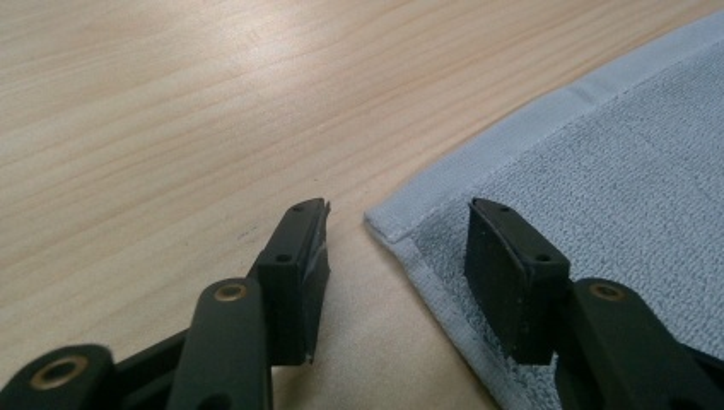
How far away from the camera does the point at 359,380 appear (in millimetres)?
99

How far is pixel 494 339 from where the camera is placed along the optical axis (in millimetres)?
89

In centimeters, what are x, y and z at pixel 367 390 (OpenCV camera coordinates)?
(0.2, 4.9, 9.8)

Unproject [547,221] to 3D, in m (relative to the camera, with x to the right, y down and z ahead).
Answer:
(0.054, 0.005, 0.108)

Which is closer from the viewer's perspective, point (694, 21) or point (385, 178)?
point (385, 178)

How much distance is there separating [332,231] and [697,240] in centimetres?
10.8

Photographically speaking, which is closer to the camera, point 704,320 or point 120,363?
point 120,363

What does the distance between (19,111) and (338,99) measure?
4.59 inches

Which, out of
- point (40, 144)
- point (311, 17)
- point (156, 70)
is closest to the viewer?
point (40, 144)

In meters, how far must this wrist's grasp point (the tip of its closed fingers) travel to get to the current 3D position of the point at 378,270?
0.014

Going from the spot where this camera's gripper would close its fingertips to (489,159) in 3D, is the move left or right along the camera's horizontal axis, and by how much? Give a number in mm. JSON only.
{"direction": "right", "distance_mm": 33}

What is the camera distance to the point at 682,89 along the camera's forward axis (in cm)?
16.2

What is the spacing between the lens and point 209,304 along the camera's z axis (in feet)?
0.210

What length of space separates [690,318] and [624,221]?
0.097 feet

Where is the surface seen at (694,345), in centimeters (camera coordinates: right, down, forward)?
(8.2, 3.5, 9.1)

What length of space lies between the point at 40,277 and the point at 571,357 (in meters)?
0.136

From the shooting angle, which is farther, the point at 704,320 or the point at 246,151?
the point at 246,151

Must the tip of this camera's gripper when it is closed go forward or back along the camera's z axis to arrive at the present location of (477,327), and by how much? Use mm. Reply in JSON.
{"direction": "back", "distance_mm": 19}

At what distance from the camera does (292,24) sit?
0.169 meters

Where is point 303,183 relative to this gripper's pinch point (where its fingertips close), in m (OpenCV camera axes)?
(-0.030, -0.015, 0.014)

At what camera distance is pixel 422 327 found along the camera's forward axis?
10.7 cm

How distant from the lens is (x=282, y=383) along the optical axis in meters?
0.097

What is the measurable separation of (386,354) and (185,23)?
0.162 meters

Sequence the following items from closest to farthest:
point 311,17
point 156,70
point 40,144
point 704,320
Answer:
point 704,320, point 40,144, point 156,70, point 311,17

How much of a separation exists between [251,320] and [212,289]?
0.041ft

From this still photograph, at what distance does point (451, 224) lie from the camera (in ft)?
0.340

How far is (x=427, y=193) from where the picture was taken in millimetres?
112
